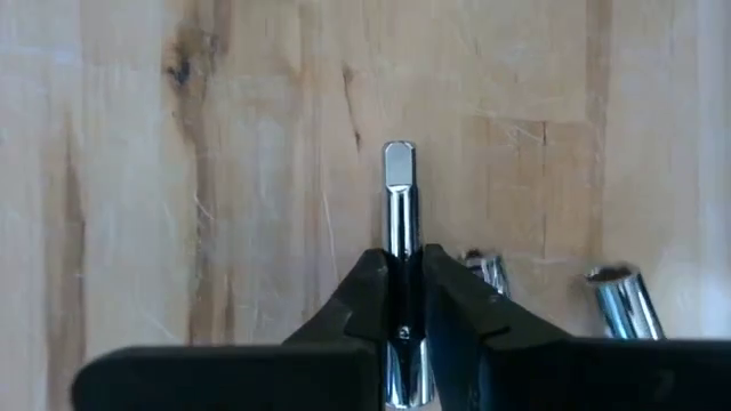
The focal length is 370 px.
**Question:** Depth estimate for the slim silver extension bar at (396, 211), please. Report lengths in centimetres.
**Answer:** 10.5 centimetres

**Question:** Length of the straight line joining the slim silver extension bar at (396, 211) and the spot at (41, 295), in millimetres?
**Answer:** 98 millimetres

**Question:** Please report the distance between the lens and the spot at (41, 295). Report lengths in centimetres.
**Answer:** 9.8 centimetres

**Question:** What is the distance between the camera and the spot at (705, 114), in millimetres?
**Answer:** 130 millimetres

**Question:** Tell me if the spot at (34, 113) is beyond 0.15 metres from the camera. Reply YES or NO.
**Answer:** NO

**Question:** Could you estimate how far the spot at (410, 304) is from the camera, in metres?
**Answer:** 0.100 metres

